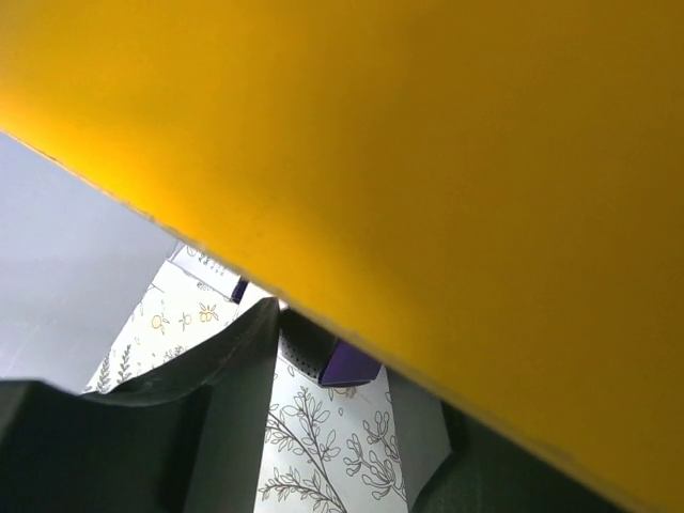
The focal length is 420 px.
At what distance from the camera does the purple-ended box at <344, 361> appear?
(a) 0.134 m
(b) 0.253 m
(c) 0.071 m
Answer:
(a)
From the jaws, how far left or right is the purple-ended box at <344, 361>?
Answer:
right: 0.005 m
